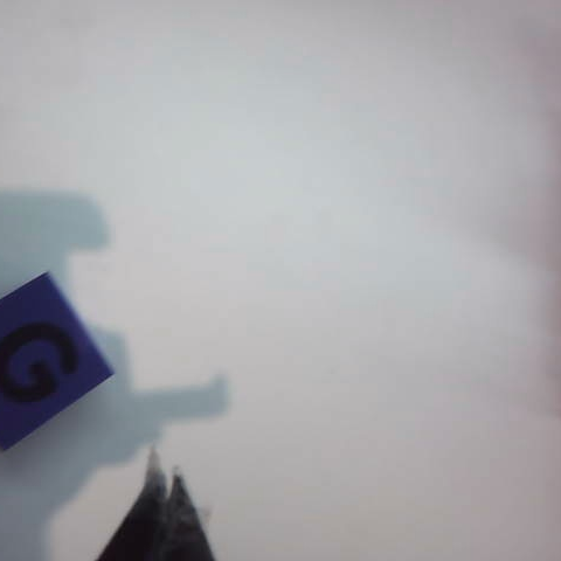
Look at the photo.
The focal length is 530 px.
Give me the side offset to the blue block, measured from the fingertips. Left by 7.0 cm
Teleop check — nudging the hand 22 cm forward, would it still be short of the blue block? No
